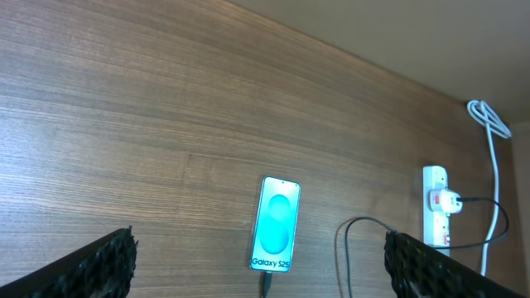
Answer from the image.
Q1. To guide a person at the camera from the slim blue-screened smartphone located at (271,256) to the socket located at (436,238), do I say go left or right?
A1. right

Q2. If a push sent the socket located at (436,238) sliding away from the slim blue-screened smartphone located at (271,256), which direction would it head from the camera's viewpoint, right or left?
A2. right

